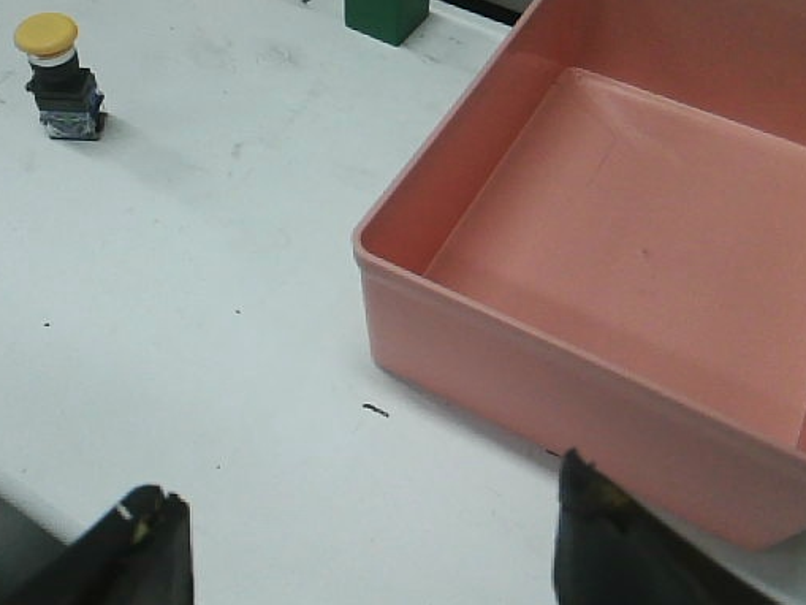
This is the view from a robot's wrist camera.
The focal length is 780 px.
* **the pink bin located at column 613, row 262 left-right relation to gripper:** right
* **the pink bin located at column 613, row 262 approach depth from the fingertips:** 357 mm
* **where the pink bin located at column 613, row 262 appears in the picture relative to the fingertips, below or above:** above
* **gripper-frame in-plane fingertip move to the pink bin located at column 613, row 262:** 151 mm right, 60 mm down
